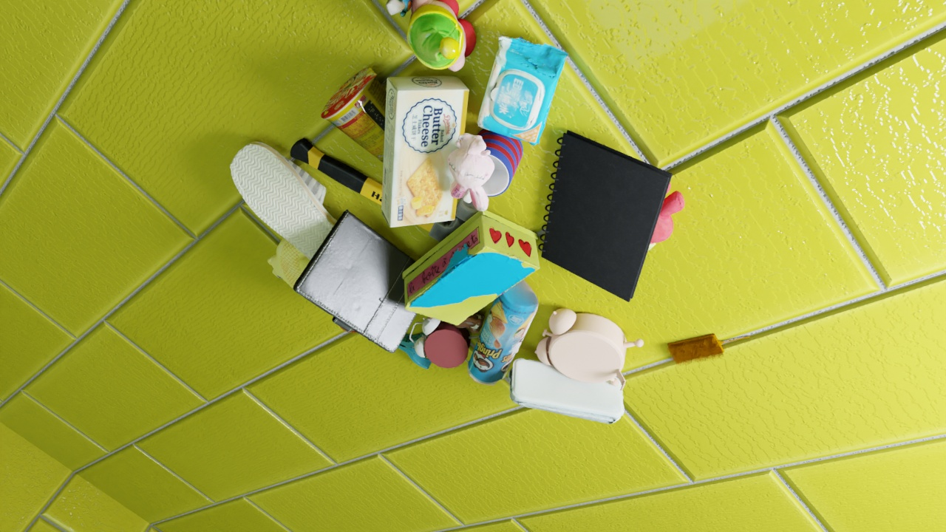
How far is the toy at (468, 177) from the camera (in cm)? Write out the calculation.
Endpoints: (478, 134), (466, 202)
True size ≈ 9.4 cm
Size in pixels = √((478 − 466)² + (202 − 134)²) = 69 px
Focal length ≈ 680 px
Depth = focal length × true size / size in pixels = 680 × 9.4 / 69 = 92.6 cm
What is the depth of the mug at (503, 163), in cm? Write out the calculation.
Endpoints: (485, 129), (491, 197)
True size ≈ 9.9 cm
Size in pixels = √((491 − 485)² + (197 − 129)²) = 68 px
Depth = focal length × true size / size in pixels = 680 × 9.9 / 68 = 99.0 cm
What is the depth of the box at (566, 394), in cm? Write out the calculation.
Endpoints: (509, 379), (623, 403)
True size ≈ 21.1 cm
Size in pixels = √((623 − 509)² + (403 − 379)²) = 116 px
Depth = focal length × true size / size in pixels = 680 × 21.1 / 116 = 123.7 cm
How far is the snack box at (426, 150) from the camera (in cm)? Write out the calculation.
Endpoints: (428, 76), (421, 224)
True size ≈ 21.2 cm
Size in pixels = √((428 − 421)² + (224 − 76)²) = 148 px
Depth = focal length × true size / size in pixels = 680 × 21.2 / 148 = 97.4 cm
